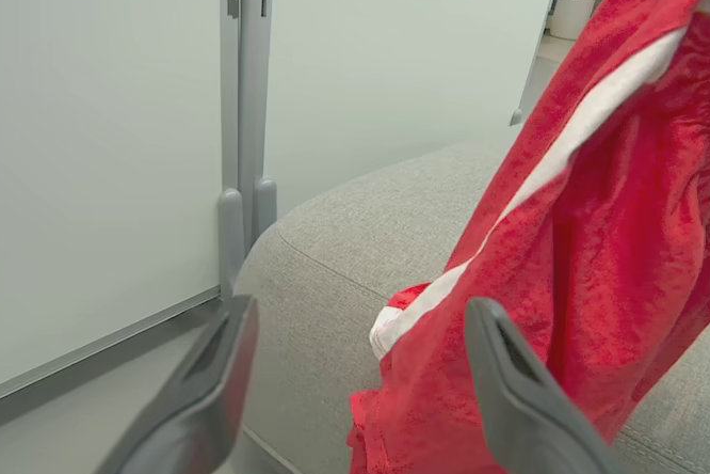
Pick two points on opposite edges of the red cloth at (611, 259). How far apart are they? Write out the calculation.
Physical span ≈ 12.5 cm
Edges: (493, 175), (704, 326)
Span in pixels = sqrt((704 - 493)^2 + (326 - 175)^2) = 259 px
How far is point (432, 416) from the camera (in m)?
0.244
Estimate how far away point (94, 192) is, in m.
0.594
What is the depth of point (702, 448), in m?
0.305
